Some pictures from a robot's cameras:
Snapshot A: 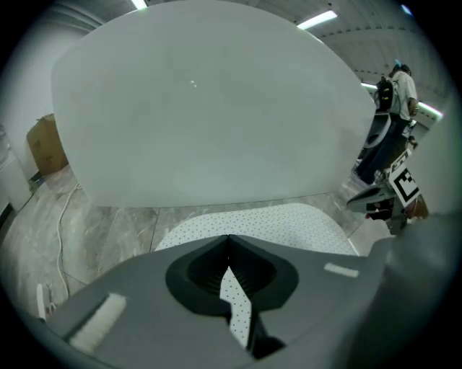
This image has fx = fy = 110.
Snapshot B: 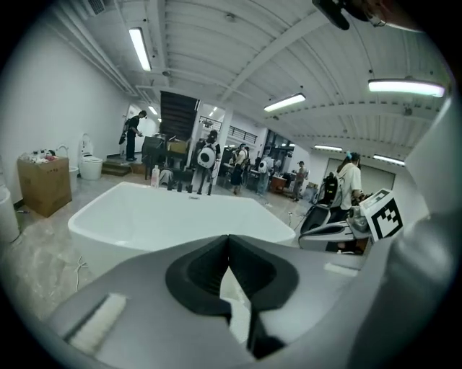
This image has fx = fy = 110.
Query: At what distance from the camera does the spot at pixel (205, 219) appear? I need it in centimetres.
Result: I'd say 107.3 centimeters.
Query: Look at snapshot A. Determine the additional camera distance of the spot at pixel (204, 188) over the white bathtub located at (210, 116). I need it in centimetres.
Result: About 11.5 centimeters.
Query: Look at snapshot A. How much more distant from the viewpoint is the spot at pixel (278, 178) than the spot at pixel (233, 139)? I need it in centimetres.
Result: by 11.1 centimeters
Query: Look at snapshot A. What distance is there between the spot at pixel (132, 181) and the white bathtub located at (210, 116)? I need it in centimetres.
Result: Close to 30.6 centimeters.
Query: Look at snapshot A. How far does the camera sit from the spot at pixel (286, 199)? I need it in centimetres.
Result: About 45.4 centimeters from the camera.
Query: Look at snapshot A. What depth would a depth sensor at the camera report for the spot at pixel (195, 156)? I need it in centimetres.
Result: Estimated at 28.9 centimeters.
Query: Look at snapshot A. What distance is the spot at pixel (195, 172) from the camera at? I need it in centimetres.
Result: Looks like 31.5 centimeters.
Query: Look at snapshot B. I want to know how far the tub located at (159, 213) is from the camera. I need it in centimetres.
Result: Looks like 90.1 centimeters.
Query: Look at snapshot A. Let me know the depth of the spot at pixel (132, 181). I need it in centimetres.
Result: I'd say 27.9 centimeters.
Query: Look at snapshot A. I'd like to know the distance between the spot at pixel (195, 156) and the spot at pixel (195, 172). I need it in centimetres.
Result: Estimated: 5.0 centimeters.
